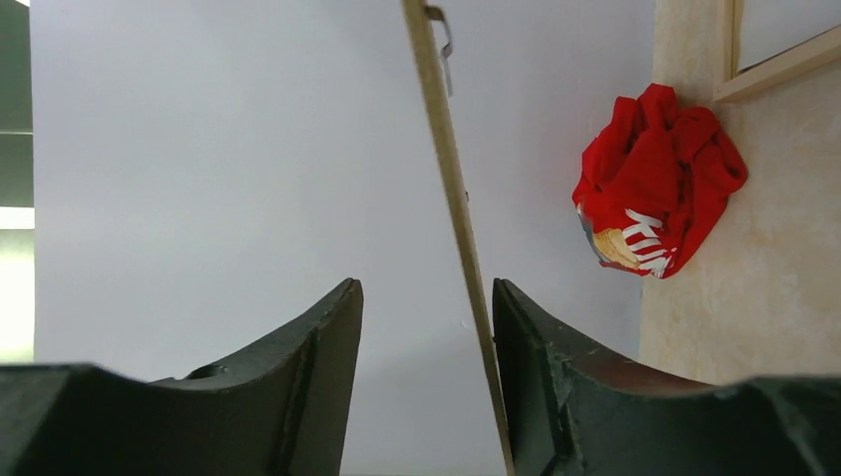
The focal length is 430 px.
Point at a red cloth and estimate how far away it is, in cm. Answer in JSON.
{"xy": [663, 173], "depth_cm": 44.5}
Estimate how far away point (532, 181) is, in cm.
63.8
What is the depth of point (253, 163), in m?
0.641
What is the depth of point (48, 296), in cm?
66.4
